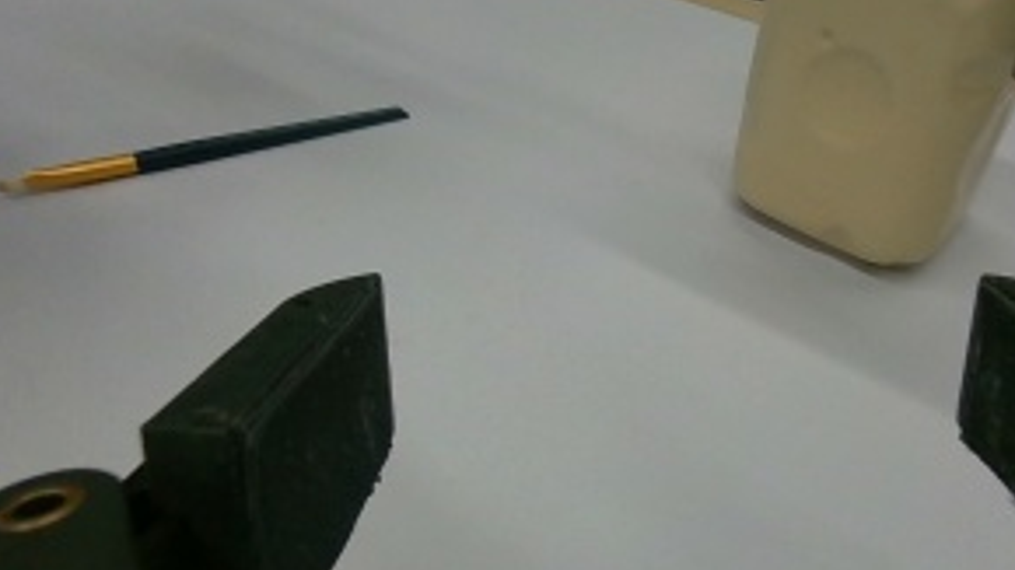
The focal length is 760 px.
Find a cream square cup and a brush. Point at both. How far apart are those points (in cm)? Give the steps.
Cream square cup: at (894, 75), depth ≈ 23.2 cm
Brush: at (222, 148), depth ≈ 30.1 cm
Difference in the image plane ≈ 24.1 cm
Depth difference = 30.1 - 23.2 = 6.9 cm
Total distance = √(difference in the image plane² + depth difference²) = √(24.1² + 6.9²) = 25.1 cm
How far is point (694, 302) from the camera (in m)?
0.26
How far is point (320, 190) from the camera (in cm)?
29.1
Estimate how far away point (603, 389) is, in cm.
22.3
